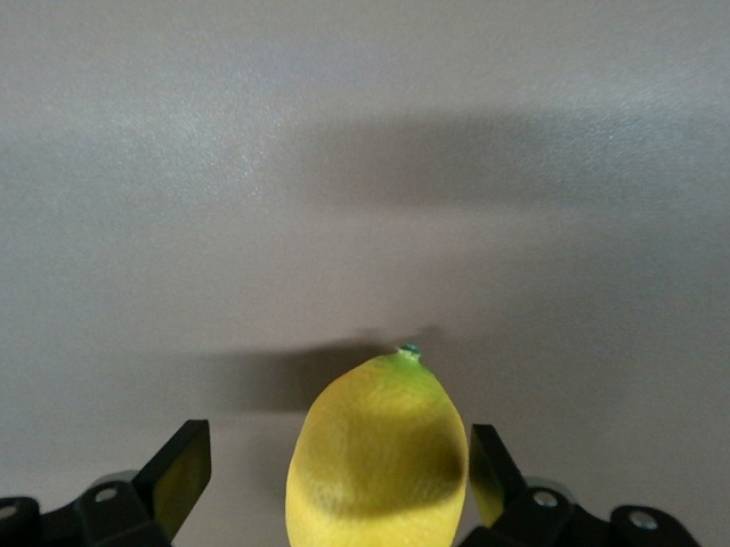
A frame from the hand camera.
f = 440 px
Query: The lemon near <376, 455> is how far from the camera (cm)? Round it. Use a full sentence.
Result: The distance between the lens and the lemon near <376, 455> is 13 cm.
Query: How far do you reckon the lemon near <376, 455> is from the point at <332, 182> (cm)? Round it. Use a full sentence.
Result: The lemon near <376, 455> and the point at <332, 182> sit about 9 cm from each other.
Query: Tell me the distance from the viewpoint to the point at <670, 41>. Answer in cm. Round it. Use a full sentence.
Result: The point at <670, 41> lies at roughly 15 cm from the camera.
